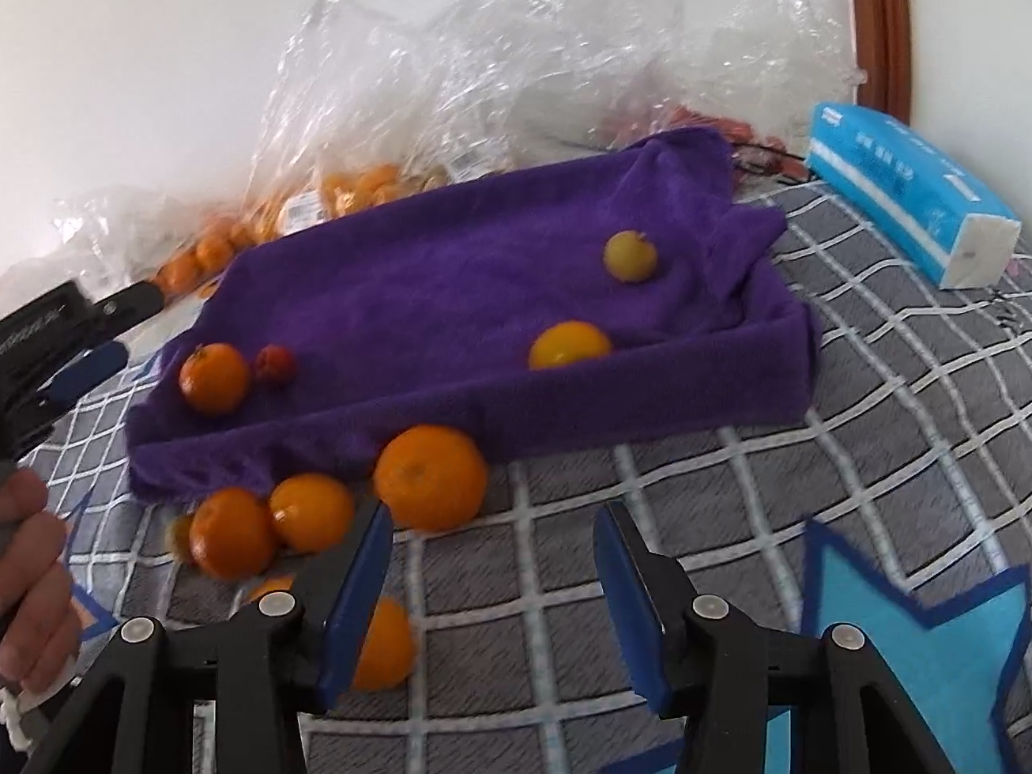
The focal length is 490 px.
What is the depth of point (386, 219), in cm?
33.0
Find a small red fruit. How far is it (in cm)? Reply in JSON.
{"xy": [277, 365], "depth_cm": 25.0}
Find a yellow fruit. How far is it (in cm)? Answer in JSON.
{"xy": [571, 340], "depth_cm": 19.0}
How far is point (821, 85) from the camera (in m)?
0.316
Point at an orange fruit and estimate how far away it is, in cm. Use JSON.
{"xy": [431, 472], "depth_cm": 16.7}
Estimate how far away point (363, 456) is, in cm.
19.1
